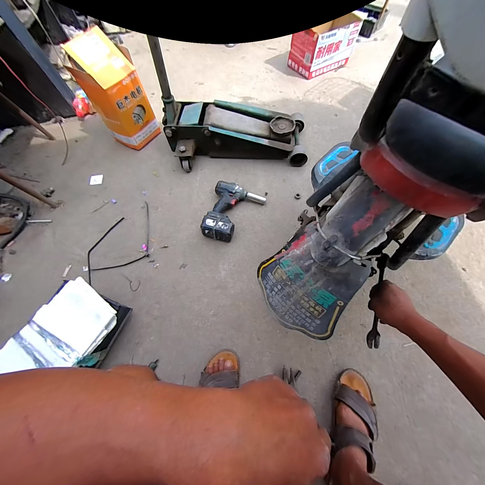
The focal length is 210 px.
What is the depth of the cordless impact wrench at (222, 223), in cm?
77.9
